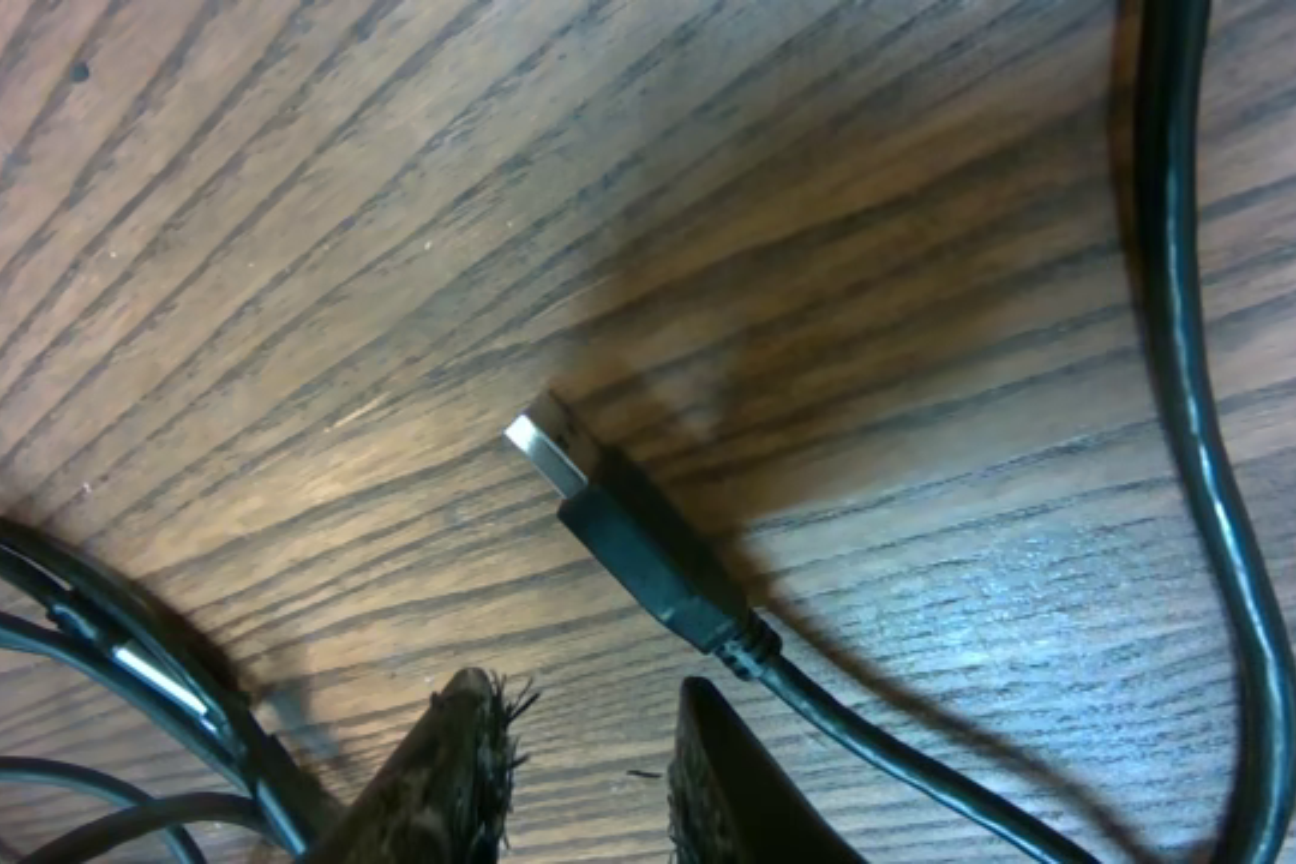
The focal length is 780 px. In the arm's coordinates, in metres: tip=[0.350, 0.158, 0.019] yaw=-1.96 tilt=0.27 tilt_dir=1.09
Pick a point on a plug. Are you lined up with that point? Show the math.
Plug: at (620, 519)
Where the gripper would land: (649, 587)
Offset right in the image ≈ -0.002 m
Offset up in the image ≈ 0.018 m
Image right, in the arm's axes = (cos(yaw), sin(yaw)) = (cos(-1.96), sin(-1.96)) = (-0.379, -0.925)
Image up, in the arm's axes = (-sin(yaw), cos(yaw)) = (0.925, -0.379)
Move = offset right × image right + offset up × image up = -0.002 × (-0.379, -0.925) + 0.018 × (0.925, -0.379) = (0.017, -0.005) m
Target = tip + move = (0.350, 0.158) + (0.017, -0.005) = (0.367, 0.153) m
Distance to move = √(0.017² + (-0.005)²) = 0.018 m
Lined up (within 0.02 m)? 0.018 < 0.02, so yes
